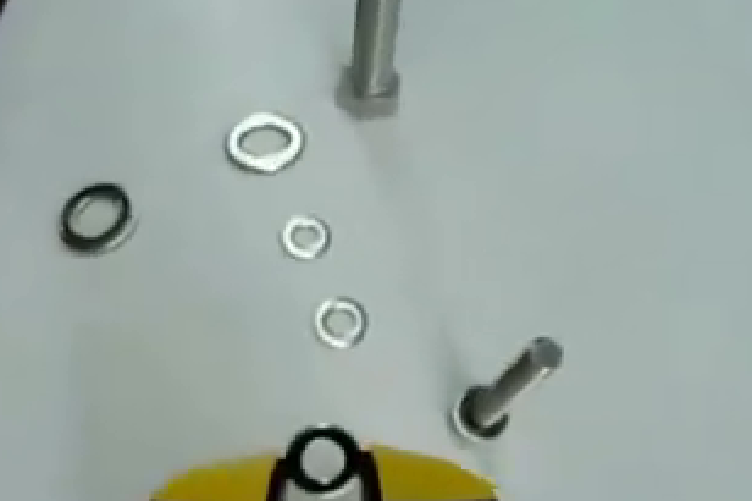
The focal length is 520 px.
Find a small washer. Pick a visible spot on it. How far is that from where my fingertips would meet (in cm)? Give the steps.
Where the fingertips would meet: pixel (319, 461), depth ≈ 12.5 cm
Small washer: pixel (267, 164), depth ≈ 22.7 cm
Ahead = object depth - fingertip depth = 22.7 - 12.5 = 10.2 cm
Right of the fingertips ≈ -2.0 cm
Down from the fingertips ≈ -8.8 cm
Total distance = √(ahead² + right² + down²) = √(10.2² + (-2.0)² + (-8.8)²) = 13.6 cm
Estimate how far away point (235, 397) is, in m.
0.17
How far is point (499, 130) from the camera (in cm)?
24.1
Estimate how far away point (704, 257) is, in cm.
19.5
